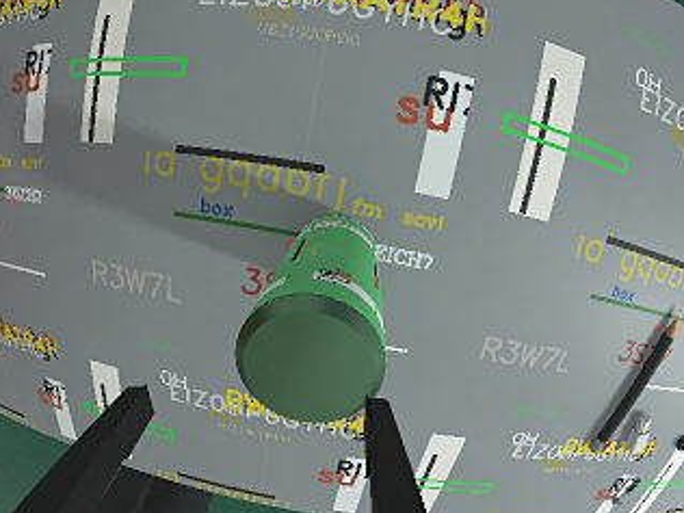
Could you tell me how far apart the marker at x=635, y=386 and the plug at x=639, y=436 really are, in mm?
61 mm
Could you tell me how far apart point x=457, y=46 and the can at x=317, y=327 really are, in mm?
191 mm
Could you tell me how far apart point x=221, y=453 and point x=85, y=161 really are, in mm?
265 mm
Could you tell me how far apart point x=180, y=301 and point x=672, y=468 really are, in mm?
533 mm
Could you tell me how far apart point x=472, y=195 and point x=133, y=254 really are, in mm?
235 mm
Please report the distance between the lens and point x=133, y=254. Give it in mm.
268 mm
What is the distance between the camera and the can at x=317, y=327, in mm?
127 mm
